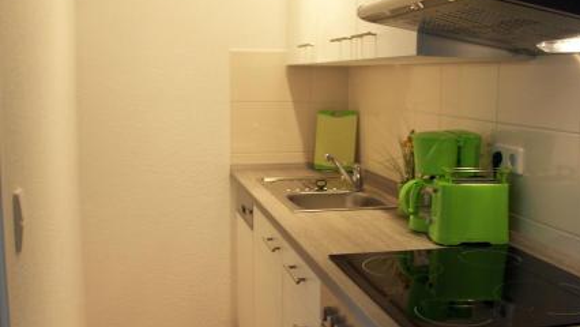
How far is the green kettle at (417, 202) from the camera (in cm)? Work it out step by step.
Endpoints: (417, 178), (415, 232)
Actual size ~ 15.9 cm
Apparent size = sqrt((417 - 415)**2 + (232 - 178)**2) = 54 px
Focal length ~ 700 px
Depth = focal length * actual size / apparent size = 700 * 15.9 / 54 = 206.1 cm
